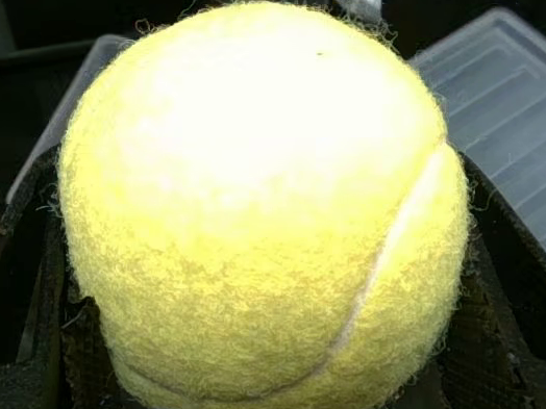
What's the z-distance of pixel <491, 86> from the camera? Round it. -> 63 cm
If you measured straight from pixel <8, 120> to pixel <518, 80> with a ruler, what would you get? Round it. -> 45 cm
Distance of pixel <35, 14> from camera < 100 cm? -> yes
